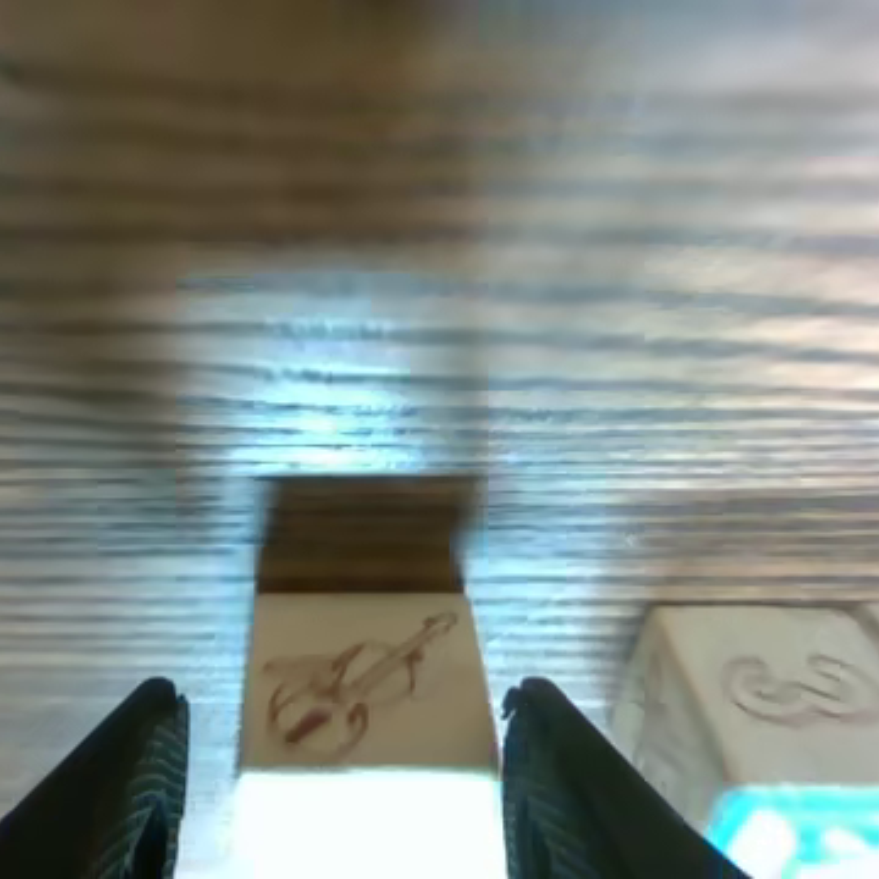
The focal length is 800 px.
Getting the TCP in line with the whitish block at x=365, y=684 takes 5 millimeters right and 5 millimeters up.
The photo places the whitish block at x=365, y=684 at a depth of 94 millimeters.
